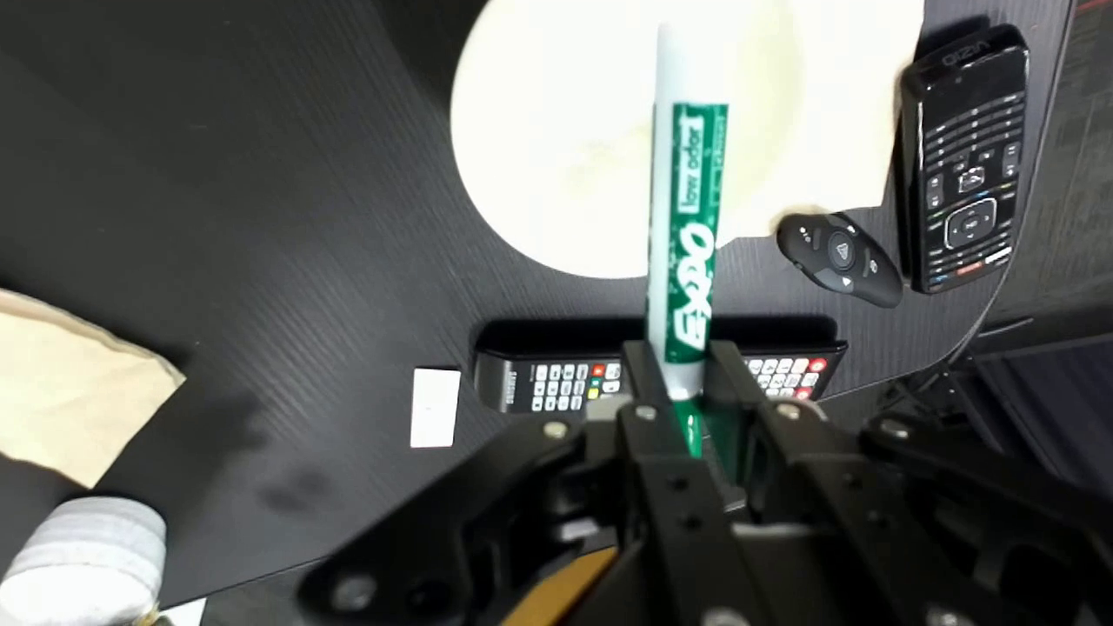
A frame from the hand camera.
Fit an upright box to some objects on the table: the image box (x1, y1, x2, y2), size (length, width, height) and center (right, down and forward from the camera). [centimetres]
black remote control: [898, 25, 1029, 293]; [13.3, 5.4, 1.8]; [19.6, -6.9, 31.5] cm
black remote control: [776, 214, 903, 308]; [8.5, 2.9, 2.7]; [15.0, -3.1, 33.2] cm

